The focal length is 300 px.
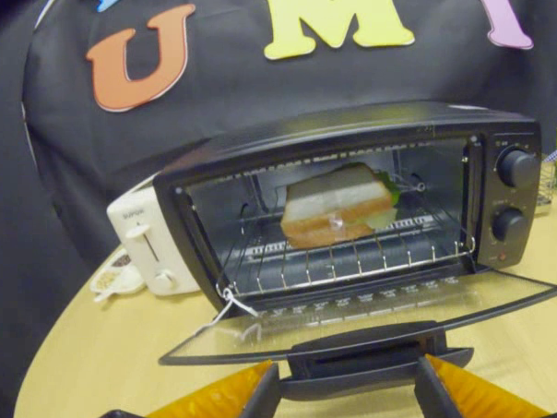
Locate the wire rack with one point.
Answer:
(342, 260)

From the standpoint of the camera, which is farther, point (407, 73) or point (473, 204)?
point (407, 73)

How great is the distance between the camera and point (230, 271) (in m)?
0.288

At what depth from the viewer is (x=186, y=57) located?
0.623 metres

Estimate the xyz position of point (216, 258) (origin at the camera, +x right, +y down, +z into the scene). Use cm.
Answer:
(-5.7, 4.9, 26.5)

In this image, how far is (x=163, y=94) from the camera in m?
0.651

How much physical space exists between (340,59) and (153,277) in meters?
0.614

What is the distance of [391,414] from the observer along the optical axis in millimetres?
146

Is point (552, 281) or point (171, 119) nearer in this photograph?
point (552, 281)

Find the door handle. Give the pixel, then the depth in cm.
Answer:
[365, 360], 12.8 cm

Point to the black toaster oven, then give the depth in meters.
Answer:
(397, 131), 0.200 meters

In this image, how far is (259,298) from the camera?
284mm

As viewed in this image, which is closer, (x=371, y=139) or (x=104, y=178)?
(x=371, y=139)

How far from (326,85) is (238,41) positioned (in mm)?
253

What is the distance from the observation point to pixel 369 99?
61.9cm

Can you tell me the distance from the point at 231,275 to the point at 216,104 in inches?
20.27

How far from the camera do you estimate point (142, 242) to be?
35.2cm

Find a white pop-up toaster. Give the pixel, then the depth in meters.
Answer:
(144, 246), 0.354 meters

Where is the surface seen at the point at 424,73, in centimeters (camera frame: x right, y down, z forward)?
(31.1, -38.4, 58.6)

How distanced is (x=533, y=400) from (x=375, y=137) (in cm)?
24.6

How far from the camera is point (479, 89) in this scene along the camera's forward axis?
57.9cm
